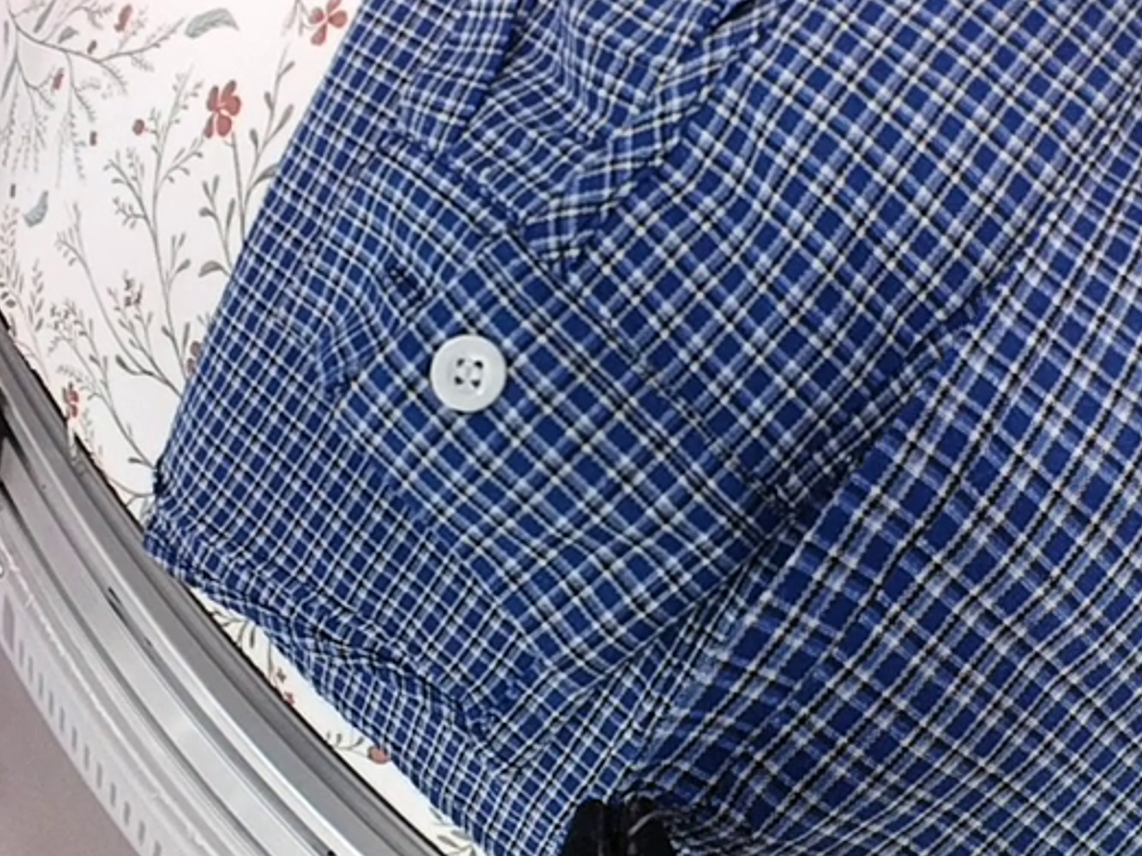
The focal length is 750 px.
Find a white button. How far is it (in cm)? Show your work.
Pixel: (468, 363)
Endpoints: (468, 335), (468, 411)
Size in the image = 411 - 335 = 76 px
Actual size ≈ 1.3 cm
Distance = focal length × actual size / size in the image = 750 × 1.3 / 76 = 12.8 cm
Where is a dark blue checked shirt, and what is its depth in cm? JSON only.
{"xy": [861, 531], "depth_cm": 10.8}
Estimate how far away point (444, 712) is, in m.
0.162
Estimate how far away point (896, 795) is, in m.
0.108
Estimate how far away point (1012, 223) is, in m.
0.103
